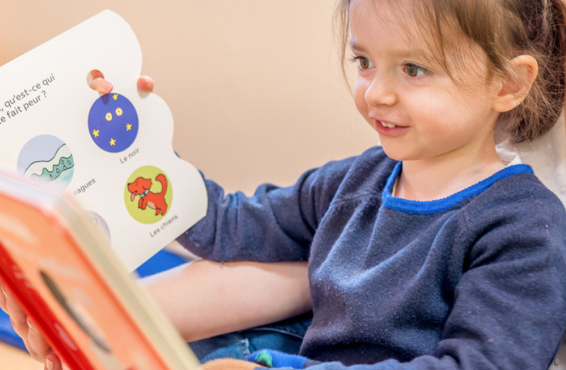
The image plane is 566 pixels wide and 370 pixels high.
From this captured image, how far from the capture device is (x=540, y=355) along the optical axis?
0.71m

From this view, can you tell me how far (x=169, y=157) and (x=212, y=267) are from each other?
0.18m

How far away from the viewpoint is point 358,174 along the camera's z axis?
97 cm

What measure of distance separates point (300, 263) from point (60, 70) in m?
0.44

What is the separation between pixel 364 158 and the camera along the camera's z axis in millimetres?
987

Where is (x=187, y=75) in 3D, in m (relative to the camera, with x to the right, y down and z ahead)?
(-0.21, -0.24, 1.60)

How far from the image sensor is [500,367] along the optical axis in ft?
2.27

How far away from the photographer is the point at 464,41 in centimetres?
79

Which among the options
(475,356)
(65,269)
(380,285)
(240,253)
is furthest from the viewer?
(240,253)

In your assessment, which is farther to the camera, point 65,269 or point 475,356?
point 475,356

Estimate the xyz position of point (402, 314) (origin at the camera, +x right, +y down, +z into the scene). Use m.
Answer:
(0.13, 0.14, 0.80)

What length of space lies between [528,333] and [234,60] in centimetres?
99

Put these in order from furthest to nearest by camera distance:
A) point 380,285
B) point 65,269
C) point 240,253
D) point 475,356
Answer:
point 240,253 > point 380,285 > point 475,356 > point 65,269

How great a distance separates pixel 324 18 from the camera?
139cm

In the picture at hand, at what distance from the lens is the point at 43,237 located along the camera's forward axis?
456mm

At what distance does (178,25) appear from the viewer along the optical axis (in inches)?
62.7

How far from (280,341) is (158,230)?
0.26 meters

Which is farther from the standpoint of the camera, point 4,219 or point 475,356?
point 475,356

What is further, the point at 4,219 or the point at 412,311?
the point at 412,311

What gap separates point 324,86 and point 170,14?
42 cm

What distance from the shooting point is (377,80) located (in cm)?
80

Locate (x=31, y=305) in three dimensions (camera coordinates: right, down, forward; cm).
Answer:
(-23, 11, 68)

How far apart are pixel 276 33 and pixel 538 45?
27.5 inches
